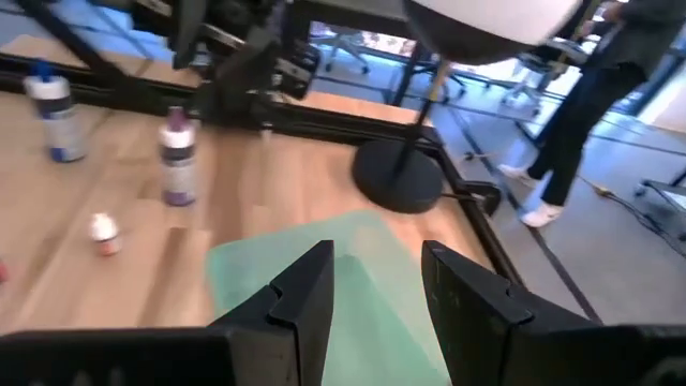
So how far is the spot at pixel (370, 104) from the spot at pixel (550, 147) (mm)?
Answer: 1874mm
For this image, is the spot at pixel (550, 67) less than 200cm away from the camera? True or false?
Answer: False
